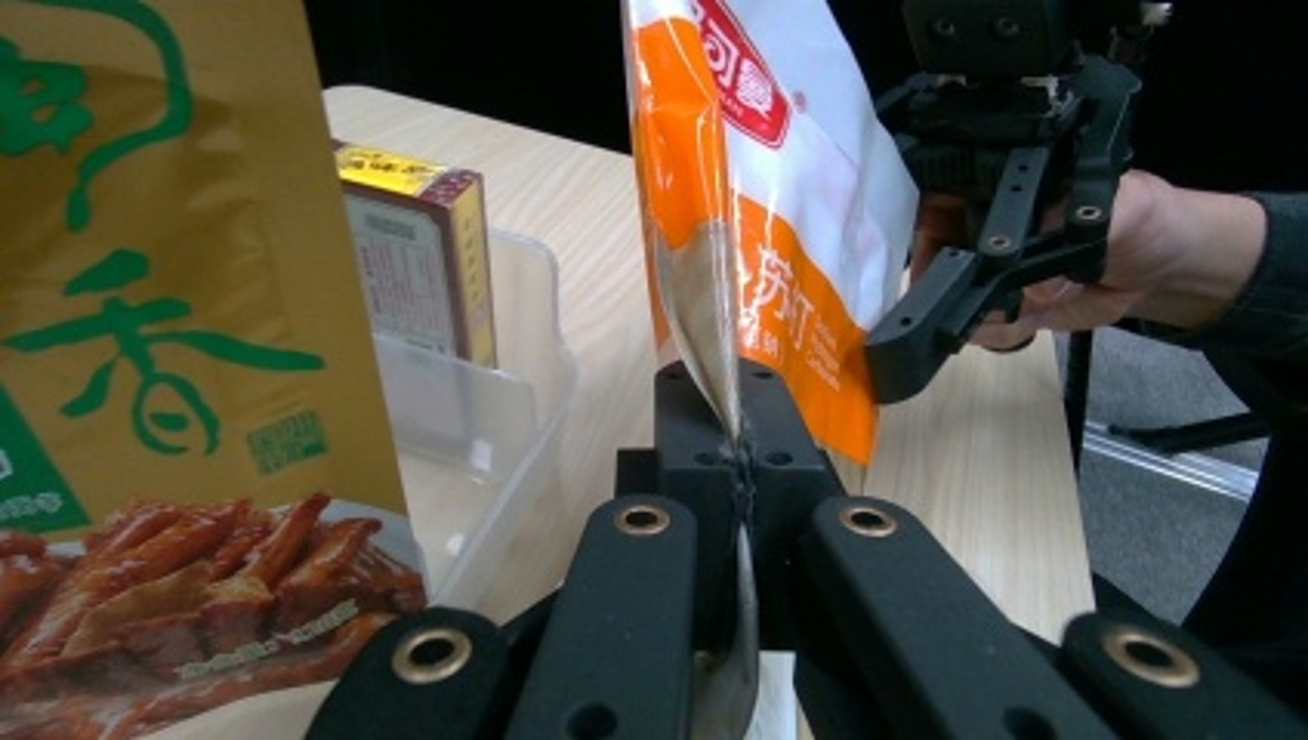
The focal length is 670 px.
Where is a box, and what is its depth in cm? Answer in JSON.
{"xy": [414, 201], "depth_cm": 20.2}
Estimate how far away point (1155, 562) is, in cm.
110.2
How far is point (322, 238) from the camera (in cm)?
12.3
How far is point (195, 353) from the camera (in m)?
0.125
